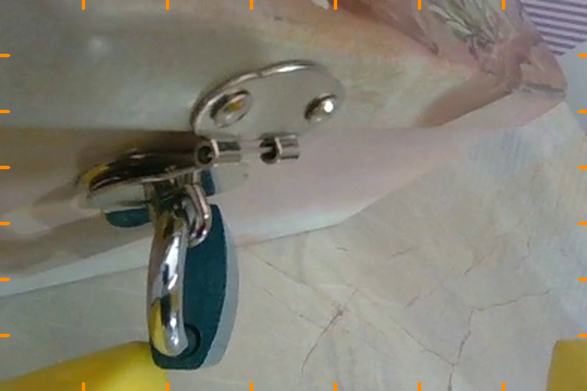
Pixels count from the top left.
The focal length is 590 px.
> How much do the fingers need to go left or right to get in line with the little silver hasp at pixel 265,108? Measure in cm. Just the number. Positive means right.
-1.1
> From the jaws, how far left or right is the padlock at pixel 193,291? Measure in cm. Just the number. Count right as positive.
-2.4
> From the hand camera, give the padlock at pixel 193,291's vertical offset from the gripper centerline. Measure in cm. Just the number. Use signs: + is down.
-1.7
